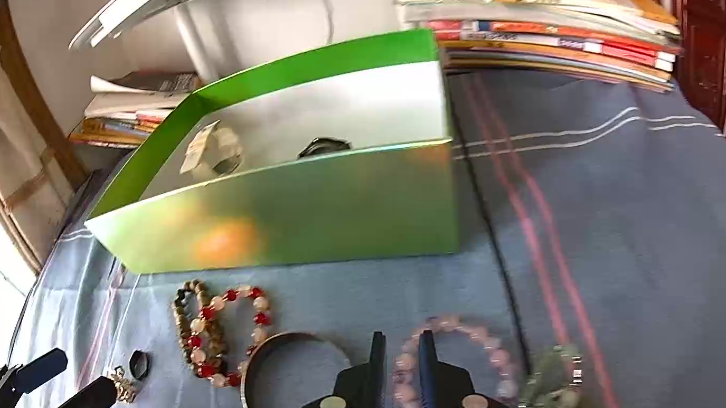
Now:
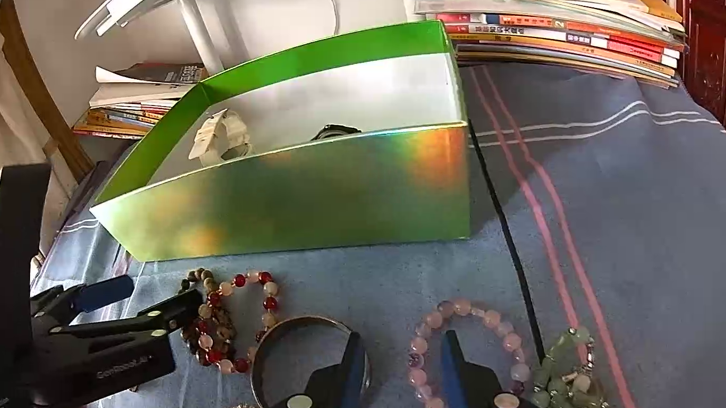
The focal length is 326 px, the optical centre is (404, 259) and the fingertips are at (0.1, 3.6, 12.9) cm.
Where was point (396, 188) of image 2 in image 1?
[385, 203]
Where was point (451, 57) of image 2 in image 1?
[440, 67]
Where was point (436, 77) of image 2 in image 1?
[425, 89]
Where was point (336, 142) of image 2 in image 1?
[326, 159]
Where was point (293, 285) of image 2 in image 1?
[283, 300]
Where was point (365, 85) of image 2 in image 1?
[355, 96]
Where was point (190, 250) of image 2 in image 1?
[184, 262]
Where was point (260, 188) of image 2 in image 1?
[253, 202]
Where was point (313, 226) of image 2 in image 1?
[301, 241]
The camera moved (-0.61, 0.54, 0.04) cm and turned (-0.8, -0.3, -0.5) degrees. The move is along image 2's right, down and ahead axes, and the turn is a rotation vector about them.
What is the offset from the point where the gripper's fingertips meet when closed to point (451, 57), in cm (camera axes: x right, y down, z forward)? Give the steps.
Match in image 1: (440, 67)
Lens distortion: too large to triangulate
Estimated depth ≈ 16.6 cm
Right of the camera ≈ 2.8 cm
Down from the camera ≈ -12.0 cm
Offset = (right, down, depth) − fingertips = (2.8, -12.0, 16.6) − (0.1, 3.6, 12.9) = (2.7, -15.6, 3.7) cm
Between the fingers? no
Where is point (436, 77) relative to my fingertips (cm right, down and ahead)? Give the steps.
Match in image 1: (425, 89)
Lens distortion: too large to triangulate
Estimated depth ≈ 28.2 cm
Right of the camera ≈ 3.1 cm
Down from the camera ≈ -17.7 cm
Offset = (right, down, depth) − fingertips = (3.1, -17.7, 28.2) − (0.1, 3.6, 12.9) = (3.0, -21.3, 15.3) cm
Between the fingers? no
